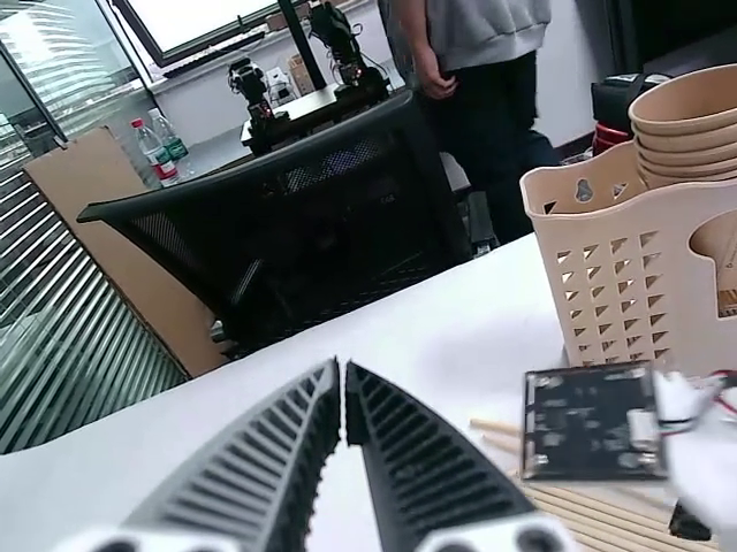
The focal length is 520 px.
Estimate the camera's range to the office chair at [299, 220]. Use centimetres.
78.0 centimetres.
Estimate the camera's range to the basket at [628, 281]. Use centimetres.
31.7 centimetres.
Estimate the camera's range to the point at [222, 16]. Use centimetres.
226.4 centimetres.
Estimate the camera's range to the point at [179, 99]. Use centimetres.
236.4 centimetres.
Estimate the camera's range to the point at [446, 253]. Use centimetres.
83.1 centimetres.
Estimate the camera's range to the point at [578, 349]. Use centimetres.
35.5 centimetres.
